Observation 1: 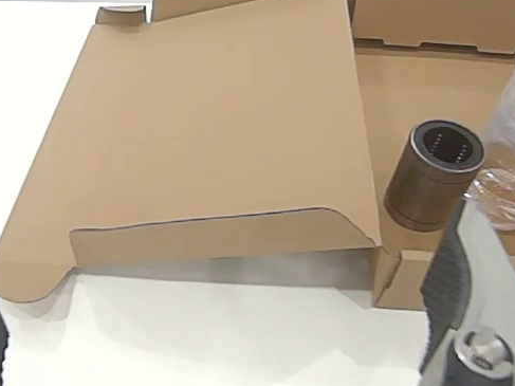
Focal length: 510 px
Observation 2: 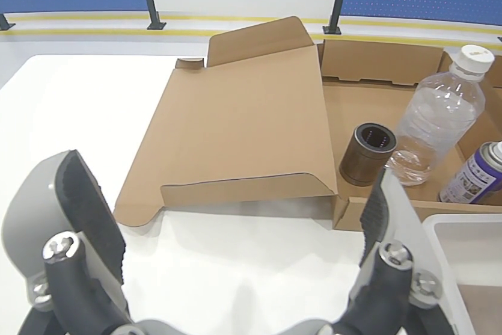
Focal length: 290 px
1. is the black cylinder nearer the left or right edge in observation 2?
right
